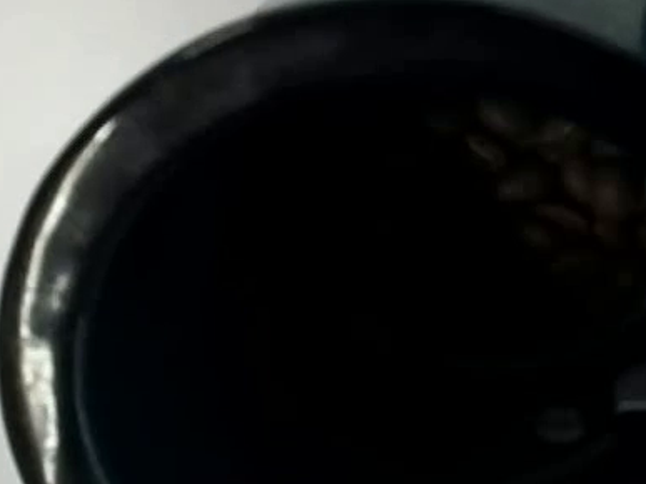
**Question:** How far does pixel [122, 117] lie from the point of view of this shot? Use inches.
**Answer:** 5.4 inches

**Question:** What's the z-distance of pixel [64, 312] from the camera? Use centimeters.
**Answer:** 14.8 centimeters

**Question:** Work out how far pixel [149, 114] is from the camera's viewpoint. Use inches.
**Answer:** 5.4 inches

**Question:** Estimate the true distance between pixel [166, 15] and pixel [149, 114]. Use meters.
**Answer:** 0.118 meters

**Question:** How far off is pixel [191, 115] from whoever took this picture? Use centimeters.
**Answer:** 13.7 centimeters

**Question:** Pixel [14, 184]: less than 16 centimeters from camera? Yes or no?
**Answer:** No

